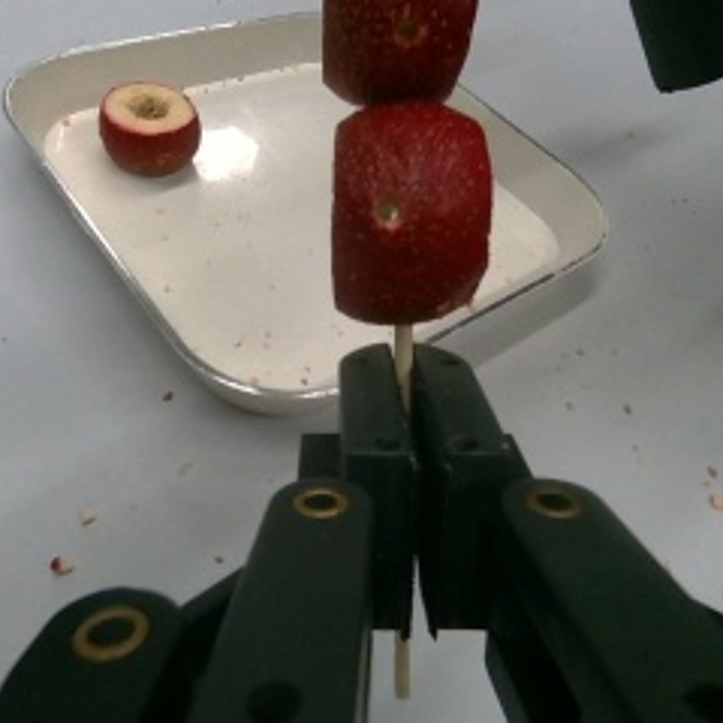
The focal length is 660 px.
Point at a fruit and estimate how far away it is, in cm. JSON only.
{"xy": [414, 188], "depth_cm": 7.9}
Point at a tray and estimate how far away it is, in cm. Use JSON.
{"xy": [209, 233], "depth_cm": 19.1}
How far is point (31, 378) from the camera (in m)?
0.155
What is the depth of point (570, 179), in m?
0.218
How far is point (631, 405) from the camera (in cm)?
18.5
